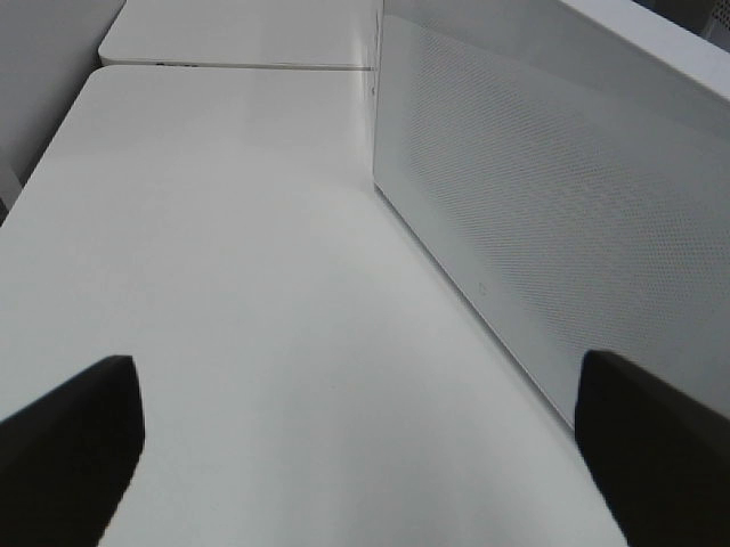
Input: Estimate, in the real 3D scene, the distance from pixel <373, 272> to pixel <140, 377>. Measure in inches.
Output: 7.4 in.
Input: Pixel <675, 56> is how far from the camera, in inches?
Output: 8.7 in.
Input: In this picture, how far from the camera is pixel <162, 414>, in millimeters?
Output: 375 mm.
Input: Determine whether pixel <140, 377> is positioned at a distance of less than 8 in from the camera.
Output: Nope.
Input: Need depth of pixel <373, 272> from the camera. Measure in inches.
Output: 18.0 in.
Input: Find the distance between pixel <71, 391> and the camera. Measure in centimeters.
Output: 9.8 cm.
